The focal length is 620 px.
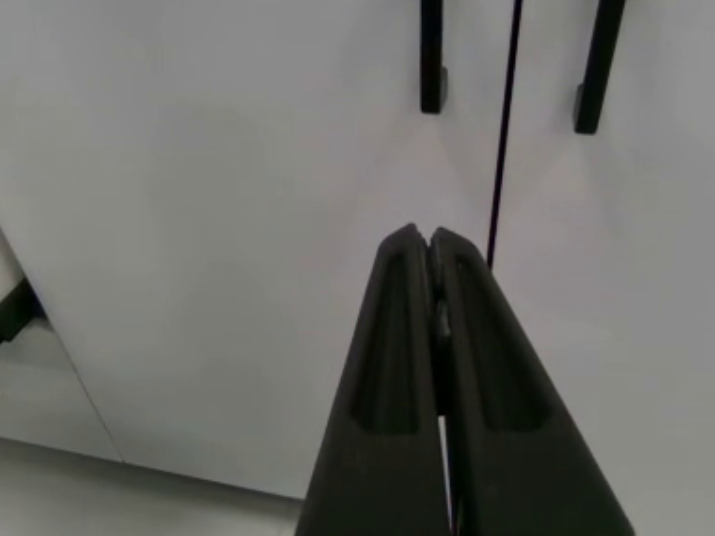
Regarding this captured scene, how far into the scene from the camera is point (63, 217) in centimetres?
48.9

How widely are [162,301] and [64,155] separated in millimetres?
145

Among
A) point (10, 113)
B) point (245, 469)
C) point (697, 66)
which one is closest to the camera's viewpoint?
point (697, 66)

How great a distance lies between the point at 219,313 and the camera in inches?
20.52

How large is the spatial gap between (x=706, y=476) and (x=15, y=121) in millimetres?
605

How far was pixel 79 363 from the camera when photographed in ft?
2.070

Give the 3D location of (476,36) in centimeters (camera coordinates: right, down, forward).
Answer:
(6.2, -12.1, 31.8)

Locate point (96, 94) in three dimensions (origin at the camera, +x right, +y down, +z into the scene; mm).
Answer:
(-168, -112, 402)

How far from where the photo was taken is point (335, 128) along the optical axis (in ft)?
1.235

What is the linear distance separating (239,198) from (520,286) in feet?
0.670

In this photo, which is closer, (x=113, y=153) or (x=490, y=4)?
(x=490, y=4)

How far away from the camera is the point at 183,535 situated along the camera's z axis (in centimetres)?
68.9

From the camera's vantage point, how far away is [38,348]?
62.9 cm

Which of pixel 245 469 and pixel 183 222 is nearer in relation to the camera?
pixel 183 222

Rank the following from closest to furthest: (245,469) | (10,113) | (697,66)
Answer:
(697,66), (10,113), (245,469)

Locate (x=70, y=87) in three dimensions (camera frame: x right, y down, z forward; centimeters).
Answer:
(-18.6, -11.7, 40.4)

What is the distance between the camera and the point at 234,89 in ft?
1.231

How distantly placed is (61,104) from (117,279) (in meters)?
0.162

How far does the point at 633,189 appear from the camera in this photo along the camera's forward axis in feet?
1.155

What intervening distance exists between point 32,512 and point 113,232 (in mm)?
428

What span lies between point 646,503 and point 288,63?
19.42 inches

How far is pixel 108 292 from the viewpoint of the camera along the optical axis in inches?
21.26

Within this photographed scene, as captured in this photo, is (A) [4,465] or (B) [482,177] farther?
(A) [4,465]
